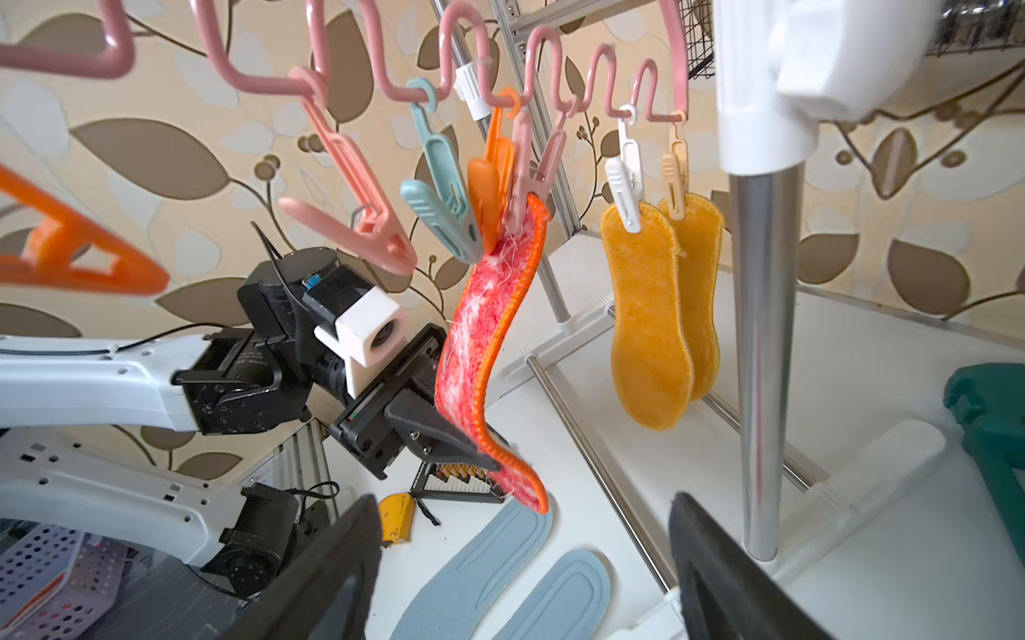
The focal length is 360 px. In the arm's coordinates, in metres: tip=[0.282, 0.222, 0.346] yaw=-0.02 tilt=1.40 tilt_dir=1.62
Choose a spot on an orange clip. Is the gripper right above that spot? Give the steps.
Orange clip: at (493, 190)
Spot straight below the gripper: below the image
Offset right in the image ~ -0.003 m
Offset up in the image ~ 0.134 m
Image right, in the arm's axes = (cos(yaw), sin(yaw)) = (cos(-0.02), sin(-0.02)) = (1.000, -0.020)
Image up, in the arm's axes = (-sin(yaw), cos(yaw)) = (0.020, 1.000)
Move = offset right * image right + offset up * image up = -0.003 * (1.000, -0.020) + 0.134 * (0.020, 1.000) = (0.000, 0.134) m
New position = tip + move = (0.282, 0.222) + (0.000, 0.134) = (0.282, 0.356) m
Distance to move = sqrt(0.000**2 + 0.134**2) = 0.134 m
Lined up (within 0.02 m)? 0.134 >= 0.02, so no
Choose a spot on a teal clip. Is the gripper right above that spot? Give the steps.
Teal clip: at (467, 245)
Spot straight below the gripper: below the image
Offset right in the image ~ -0.022 m
Offset up in the image ~ 0.119 m
Image right, in the arm's axes = (cos(yaw), sin(yaw)) = (cos(-0.02), sin(-0.02)) = (1.000, -0.020)
Image up, in the arm's axes = (-sin(yaw), cos(yaw)) = (0.020, 1.000)
Move = offset right * image right + offset up * image up = -0.022 * (1.000, -0.020) + 0.119 * (0.020, 1.000) = (-0.020, 0.119) m
New position = tip + move = (0.282, 0.222) + (-0.020, 0.119) = (0.262, 0.341) m
Distance to move = sqrt((-0.020)**2 + 0.119**2) = 0.121 m
Lined up (within 0.02 m)? 0.121 >= 0.02, so no
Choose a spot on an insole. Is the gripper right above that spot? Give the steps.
Insole: at (443, 614)
Spot straight below the gripper: below the image
Offset right in the image ~ -0.226 m
Offset up in the image ~ 0.086 m
Image right, in the arm's axes = (cos(yaw), sin(yaw)) = (cos(-0.02), sin(-0.02)) = (1.000, -0.020)
Image up, in the arm's axes = (-sin(yaw), cos(yaw)) = (0.020, 1.000)
Move = offset right * image right + offset up * image up = -0.226 * (1.000, -0.020) + 0.086 * (0.020, 1.000) = (-0.224, 0.091) m
New position = tip + move = (0.282, 0.222) + (-0.224, 0.091) = (0.058, 0.313) m
Distance to move = sqrt((-0.224)**2 + 0.091**2) = 0.242 m
Lined up (within 0.02 m)? 0.242 >= 0.02, so no
